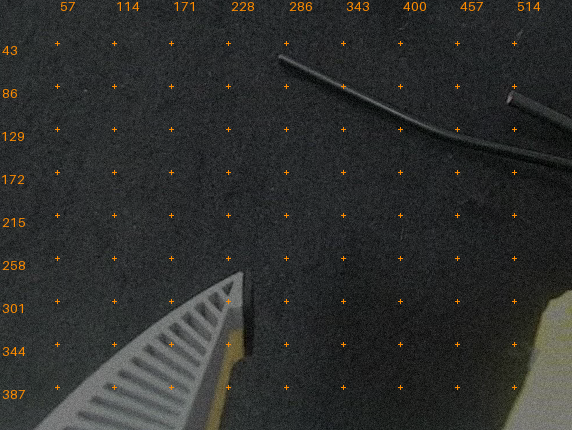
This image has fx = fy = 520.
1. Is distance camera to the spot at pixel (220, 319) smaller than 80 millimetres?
No.
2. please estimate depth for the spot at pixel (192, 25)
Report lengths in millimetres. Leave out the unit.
191
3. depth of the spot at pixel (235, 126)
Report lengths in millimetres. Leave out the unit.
183
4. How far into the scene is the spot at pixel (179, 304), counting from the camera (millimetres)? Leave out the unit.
171
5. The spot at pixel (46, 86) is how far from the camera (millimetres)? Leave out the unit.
187
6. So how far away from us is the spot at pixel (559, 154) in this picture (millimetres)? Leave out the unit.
179
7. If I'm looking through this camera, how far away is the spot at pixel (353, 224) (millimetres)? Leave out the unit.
175
